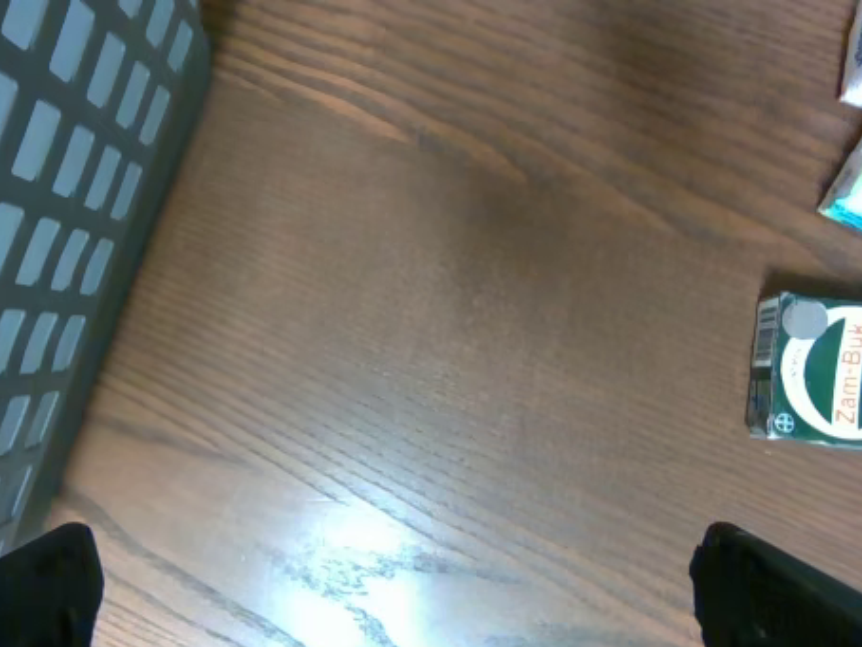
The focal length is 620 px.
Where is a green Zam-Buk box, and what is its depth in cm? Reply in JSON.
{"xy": [843, 351], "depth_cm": 25.6}
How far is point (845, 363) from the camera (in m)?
0.256
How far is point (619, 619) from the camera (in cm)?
28.5
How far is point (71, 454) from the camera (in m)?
0.325
